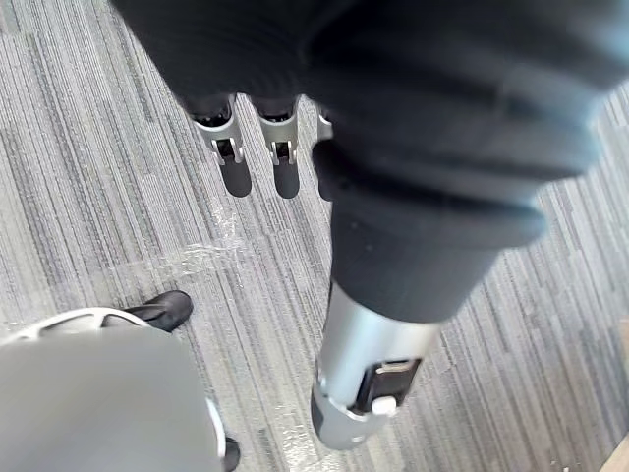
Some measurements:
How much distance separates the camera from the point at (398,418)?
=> Approx. 66.6 centimetres.
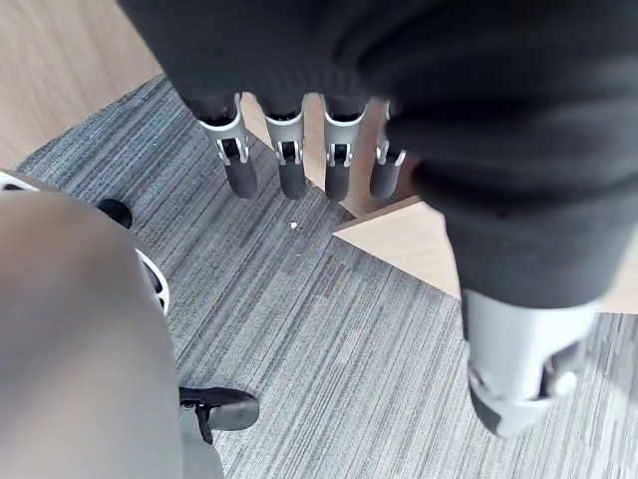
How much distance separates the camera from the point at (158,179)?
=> Approx. 55.0 centimetres.
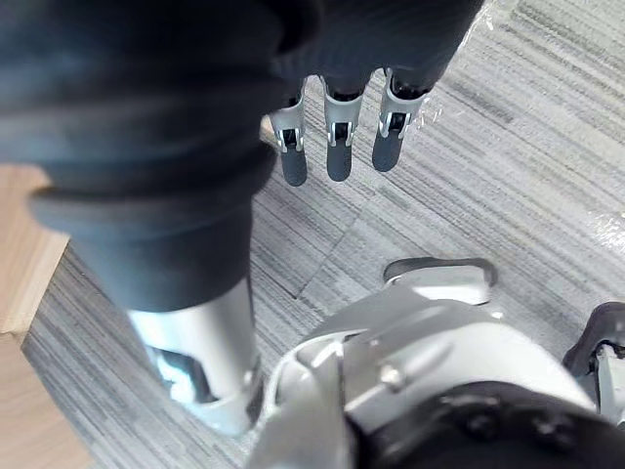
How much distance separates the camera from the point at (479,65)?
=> Approx. 47.8 centimetres.
